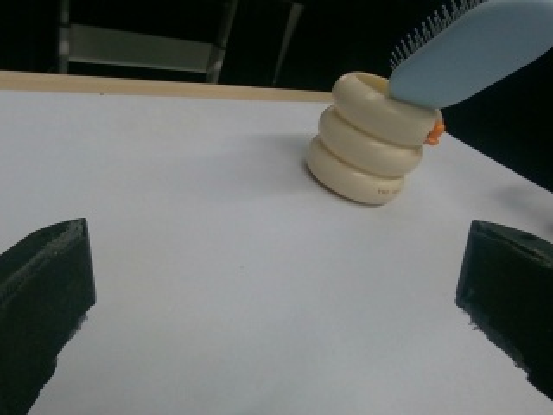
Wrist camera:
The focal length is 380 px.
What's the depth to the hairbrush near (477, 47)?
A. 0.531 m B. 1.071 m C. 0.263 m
C. 0.263 m
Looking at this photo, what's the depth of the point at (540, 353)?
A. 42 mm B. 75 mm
B. 75 mm
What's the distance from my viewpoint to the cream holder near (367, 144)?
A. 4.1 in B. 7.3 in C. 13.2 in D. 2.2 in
C. 13.2 in
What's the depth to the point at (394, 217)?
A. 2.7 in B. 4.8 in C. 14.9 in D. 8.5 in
C. 14.9 in
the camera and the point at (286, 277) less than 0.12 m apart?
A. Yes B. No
B. No
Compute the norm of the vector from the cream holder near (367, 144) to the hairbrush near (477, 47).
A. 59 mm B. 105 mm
B. 105 mm
